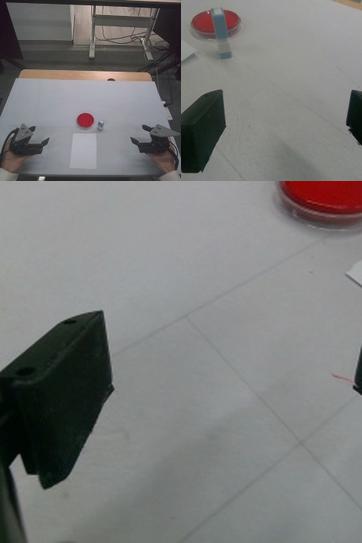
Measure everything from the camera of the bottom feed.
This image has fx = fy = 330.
**Question:** between the point at 320,352 and the point at 6,201 which is further from camera
**Answer:** point at 6,201

**Question:** the point at 121,283 further from lens than the point at 95,507
True or false?
**Answer:** True.

**Question:** Can you tell how far the point at 47,508 is from the camera (m)? Digits only.
**Answer:** 0.137

**Question:** How far are the point at 6,201 and the dish at 332,198 from each other (m)? Digits only.
**Answer:** 0.241

**Question:** Distance of the dish at 332,198 from the lens (m)? Digits only.
**Answer:** 0.215

**Question:** What's the distance from my viewpoint to the point at 291,216 (m)? Digits only.
**Answer:** 0.229

**Question:** Measure the point at 291,216 to the point at 95,507, straight line. Use m. Digits only.
**Answer:** 0.220

**Question:** Find the distance between the point at 179,232 and the camera. Use m. Digits only.
**Answer:** 0.227

